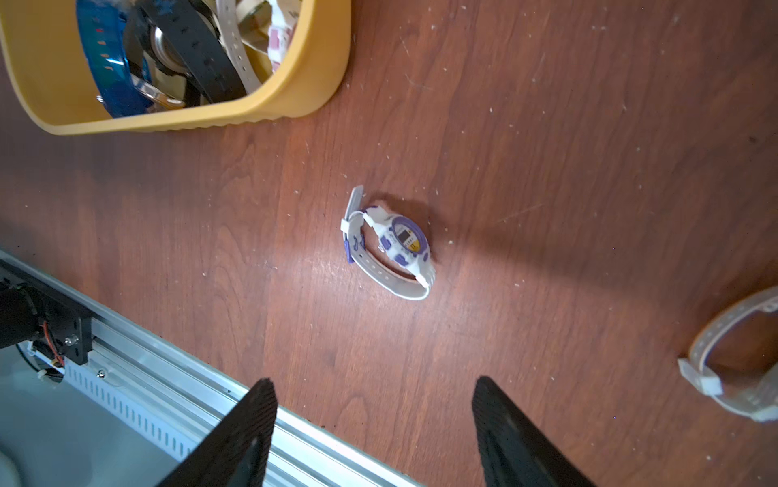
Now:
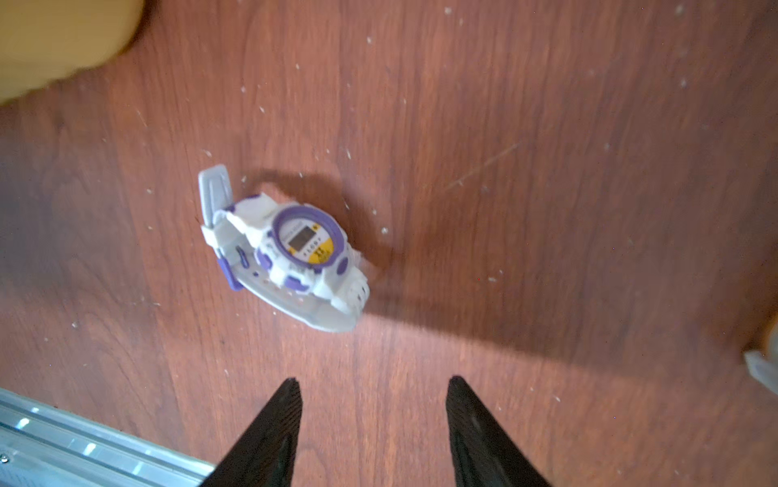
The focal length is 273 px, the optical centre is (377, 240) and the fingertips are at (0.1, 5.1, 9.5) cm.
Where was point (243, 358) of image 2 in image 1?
[327, 317]
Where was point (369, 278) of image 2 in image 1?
[436, 270]
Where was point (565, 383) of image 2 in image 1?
[558, 367]
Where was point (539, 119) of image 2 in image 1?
[556, 192]
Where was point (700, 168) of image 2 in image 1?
[649, 235]
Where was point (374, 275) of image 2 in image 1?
[439, 269]
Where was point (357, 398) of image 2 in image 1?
[406, 359]
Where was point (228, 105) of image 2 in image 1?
[366, 151]
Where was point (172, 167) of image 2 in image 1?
[317, 180]
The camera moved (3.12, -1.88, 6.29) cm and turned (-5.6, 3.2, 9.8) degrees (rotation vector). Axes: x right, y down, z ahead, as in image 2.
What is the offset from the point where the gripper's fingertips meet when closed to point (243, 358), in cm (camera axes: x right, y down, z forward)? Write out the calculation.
Match in image 1: (327, 317)
Lens distortion: small
Corrected for the turn = (327, 317) rotated by (5.6, -3.2, -9.8) degrees = (324, 298)
Disparity in x = 324 - 243 = 81 px
Pixels from centre = 324 - 377 = -53 px
Depth = (focal length · move right - pixels from centre · move ahead) / disparity = (273 · 3.12 - (-53) · 6.29) / 81 = (851.76 - (-333.37)) / 81 = 1185.13 / 81 = 14.6 cm
Right of the camera ≈ -7.2 cm
Down from the camera ≈ 5.9 cm
Offset = (right, down, depth) - fingertips = (-7.2, 5.9, 14.6) - (0.1, 5.1, 9.5) = (-7.3, 0.8, 5.1) cm
Would the fingertips close on that exact spot? no
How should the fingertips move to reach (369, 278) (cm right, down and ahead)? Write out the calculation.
Match in image 1: (436, 270)
Lens distortion: small
Corrected for the turn = (436, 270) rotated by (5.6, -3.2, -9.8) degrees = (422, 234)
Disparity in x = 422 - 369 = 53 px
Pixels from centre = 422 - 377 = 45 px
Depth = (focal length · move right - pixels from centre · move ahead) / disparity = (273 · 3.12 - 45 · 6.29) / 53 = (851.76 - 283.05) / 53 = 568.71 / 53 = 10.7 cm
Right of the camera = (x - centre x) · depth / focal length = (369 - 377) · 10.7 / 273 = -0.3 cm
Down from the camera = (y - centre y) · depth / focal length = (278 - 240) · 10.7 / 273 = 1.5 cm
Offset = (right, down, depth) - fingertips = (-0.3, 1.5, 10.7) - (0.1, 5.1, 9.5) = (-0.4, -3.6, 1.2) cm
Would the fingertips close on that exact spot? no
